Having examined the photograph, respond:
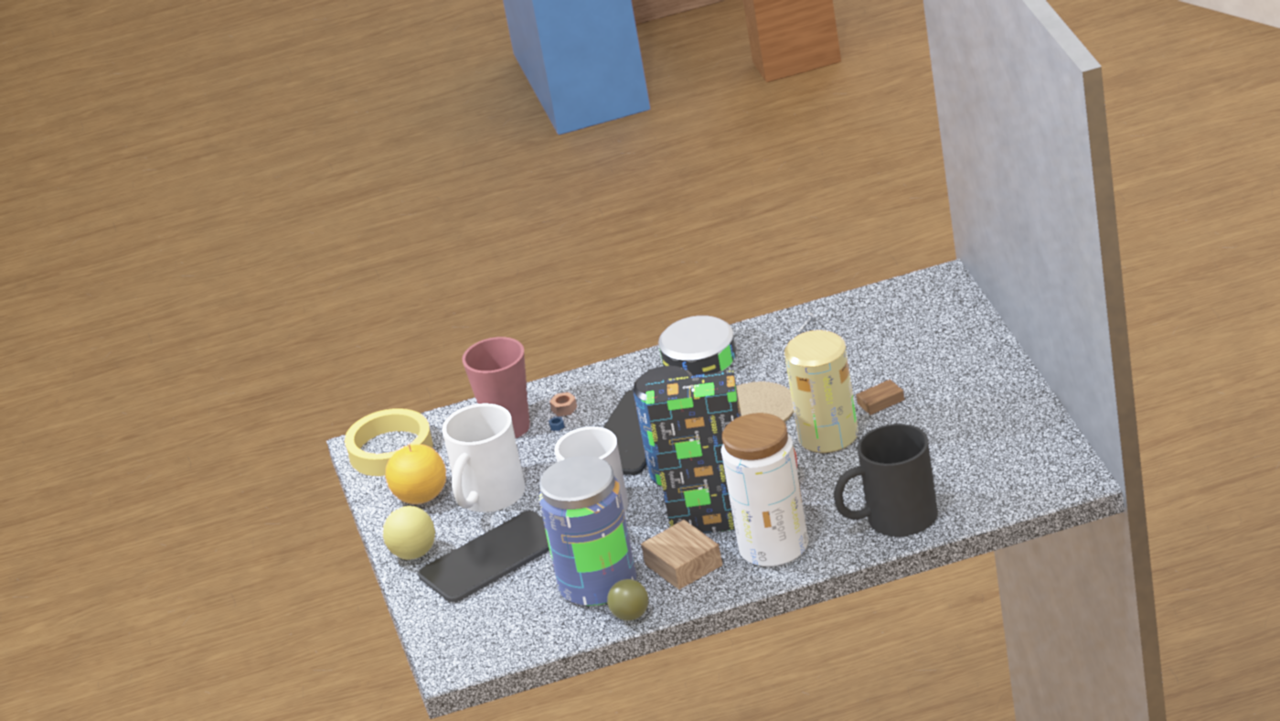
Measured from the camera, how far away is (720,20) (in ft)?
21.720

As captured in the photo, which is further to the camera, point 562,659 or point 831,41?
point 831,41

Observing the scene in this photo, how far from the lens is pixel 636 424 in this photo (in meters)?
4.147

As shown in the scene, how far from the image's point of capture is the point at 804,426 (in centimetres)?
404.7

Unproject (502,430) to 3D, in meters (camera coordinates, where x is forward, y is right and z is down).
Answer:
(4.084, -0.150, 0.076)

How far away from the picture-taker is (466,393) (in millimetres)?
5757

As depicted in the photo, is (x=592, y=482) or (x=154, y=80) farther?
(x=154, y=80)

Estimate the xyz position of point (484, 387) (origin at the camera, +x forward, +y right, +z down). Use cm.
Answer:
(412.8, -17.2, 3.0)

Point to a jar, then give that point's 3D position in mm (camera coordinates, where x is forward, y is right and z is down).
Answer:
(763, 489), at (3843, 128, 133)

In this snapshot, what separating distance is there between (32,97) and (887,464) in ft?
10.736

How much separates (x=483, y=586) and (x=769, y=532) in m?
0.316

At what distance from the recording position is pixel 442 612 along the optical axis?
392.9 cm

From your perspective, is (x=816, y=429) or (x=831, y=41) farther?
(x=831, y=41)

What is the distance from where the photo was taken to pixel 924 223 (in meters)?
5.958

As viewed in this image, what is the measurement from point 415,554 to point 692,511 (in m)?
0.302

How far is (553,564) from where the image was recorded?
3898mm

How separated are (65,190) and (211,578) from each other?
1248 millimetres

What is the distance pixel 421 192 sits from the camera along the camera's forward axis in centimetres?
628.4
